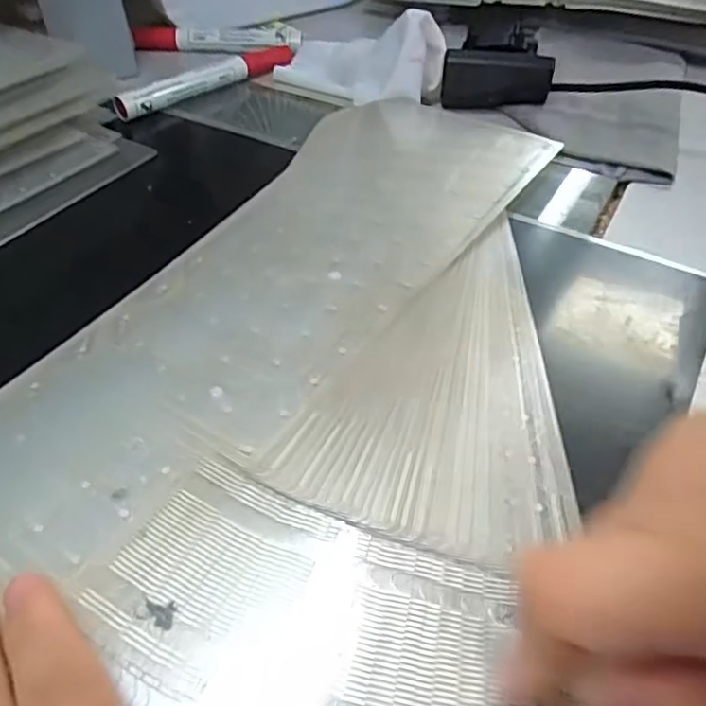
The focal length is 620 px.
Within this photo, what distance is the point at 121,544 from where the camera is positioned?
0.624 feet

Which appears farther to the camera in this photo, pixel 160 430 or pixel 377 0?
pixel 377 0

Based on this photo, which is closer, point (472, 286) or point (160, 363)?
point (160, 363)

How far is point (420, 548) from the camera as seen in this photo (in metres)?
0.193

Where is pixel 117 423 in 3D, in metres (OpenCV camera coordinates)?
(-0.085, 0.025, 0.224)

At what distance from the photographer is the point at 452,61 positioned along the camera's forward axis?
1.328ft

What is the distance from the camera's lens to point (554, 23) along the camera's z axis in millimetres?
484

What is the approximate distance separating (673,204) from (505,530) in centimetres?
28.2

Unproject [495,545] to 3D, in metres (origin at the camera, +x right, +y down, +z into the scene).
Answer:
(0.045, 0.061, 0.195)

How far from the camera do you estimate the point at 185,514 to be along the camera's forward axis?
19.7 cm

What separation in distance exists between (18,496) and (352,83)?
346 mm

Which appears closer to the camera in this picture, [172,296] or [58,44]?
[172,296]

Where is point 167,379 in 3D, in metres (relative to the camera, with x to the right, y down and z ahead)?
(-0.071, 0.010, 0.238)

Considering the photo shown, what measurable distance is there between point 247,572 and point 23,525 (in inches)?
2.93

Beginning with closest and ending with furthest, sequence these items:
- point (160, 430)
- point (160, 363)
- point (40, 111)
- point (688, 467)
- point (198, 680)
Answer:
point (688, 467)
point (198, 680)
point (160, 430)
point (160, 363)
point (40, 111)

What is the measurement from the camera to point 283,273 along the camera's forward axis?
28.0 cm

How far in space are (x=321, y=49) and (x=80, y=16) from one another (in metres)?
0.172

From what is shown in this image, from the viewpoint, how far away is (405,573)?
0.187 metres

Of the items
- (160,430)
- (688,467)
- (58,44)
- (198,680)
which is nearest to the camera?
(688,467)

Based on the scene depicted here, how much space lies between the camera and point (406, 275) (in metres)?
0.276

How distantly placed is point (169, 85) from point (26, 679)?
1.211 feet

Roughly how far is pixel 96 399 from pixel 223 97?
28.9 centimetres

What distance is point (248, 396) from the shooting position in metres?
0.229
